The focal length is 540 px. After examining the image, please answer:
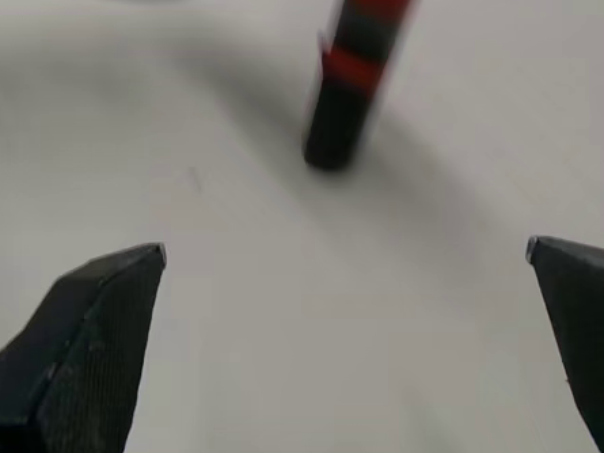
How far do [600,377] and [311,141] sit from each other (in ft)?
0.684

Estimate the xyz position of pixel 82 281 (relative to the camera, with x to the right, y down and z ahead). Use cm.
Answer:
(-3.2, 0.8, 7.6)

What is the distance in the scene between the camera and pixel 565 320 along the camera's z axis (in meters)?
0.091

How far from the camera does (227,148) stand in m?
0.281

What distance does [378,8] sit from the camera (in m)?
0.217

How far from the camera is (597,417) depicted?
0.082 meters

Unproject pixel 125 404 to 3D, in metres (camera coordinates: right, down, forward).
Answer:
(-0.027, 0.027, 0.081)

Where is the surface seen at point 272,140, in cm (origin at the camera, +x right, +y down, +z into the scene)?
(-1.7, -4.7, 28.9)

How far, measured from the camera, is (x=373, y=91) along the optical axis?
0.820ft

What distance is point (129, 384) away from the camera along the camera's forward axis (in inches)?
3.25

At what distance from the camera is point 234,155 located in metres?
0.279

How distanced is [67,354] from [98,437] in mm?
15

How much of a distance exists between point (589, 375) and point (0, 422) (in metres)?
0.081

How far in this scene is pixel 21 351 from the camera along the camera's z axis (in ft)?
0.207

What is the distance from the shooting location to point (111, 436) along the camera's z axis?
0.075 m
